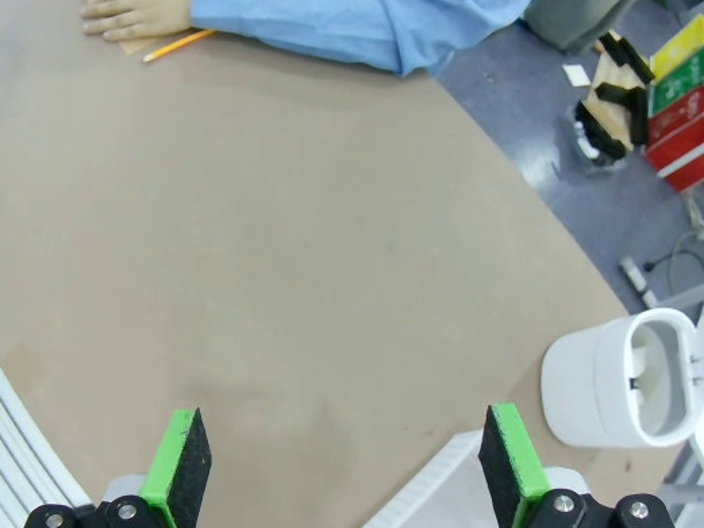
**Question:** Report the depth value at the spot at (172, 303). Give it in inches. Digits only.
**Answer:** 17.3

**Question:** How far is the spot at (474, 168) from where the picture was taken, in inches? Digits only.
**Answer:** 22.3

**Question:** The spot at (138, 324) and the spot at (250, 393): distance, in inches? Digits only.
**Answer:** 4.9

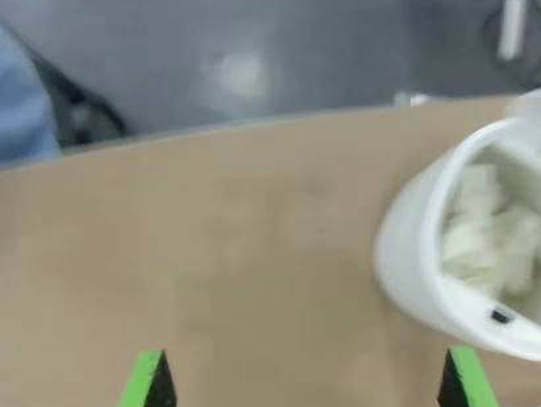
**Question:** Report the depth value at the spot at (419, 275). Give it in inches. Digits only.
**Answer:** 10.1

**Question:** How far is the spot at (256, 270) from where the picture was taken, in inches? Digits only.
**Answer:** 14.7

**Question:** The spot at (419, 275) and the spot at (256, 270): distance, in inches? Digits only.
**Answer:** 5.9

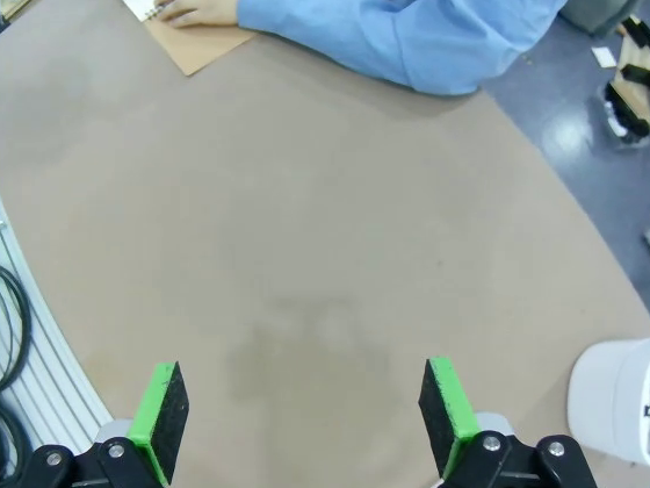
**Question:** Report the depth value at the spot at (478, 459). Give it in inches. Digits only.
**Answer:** 3.3

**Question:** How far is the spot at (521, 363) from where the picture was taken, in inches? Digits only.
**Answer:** 16.9

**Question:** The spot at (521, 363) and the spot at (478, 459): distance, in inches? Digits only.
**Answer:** 15.7

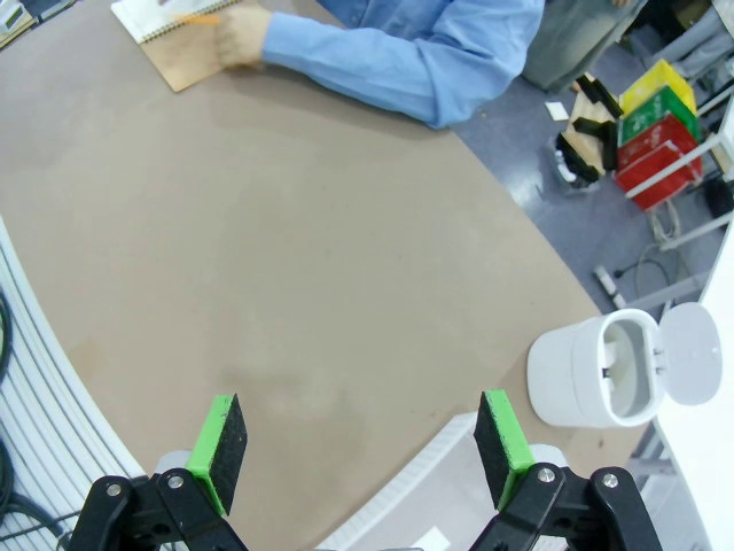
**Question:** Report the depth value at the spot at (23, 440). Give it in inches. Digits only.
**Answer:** 13.6

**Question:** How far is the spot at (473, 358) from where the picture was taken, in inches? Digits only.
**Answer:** 19.6

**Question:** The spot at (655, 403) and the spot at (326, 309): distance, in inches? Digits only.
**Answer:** 16.1

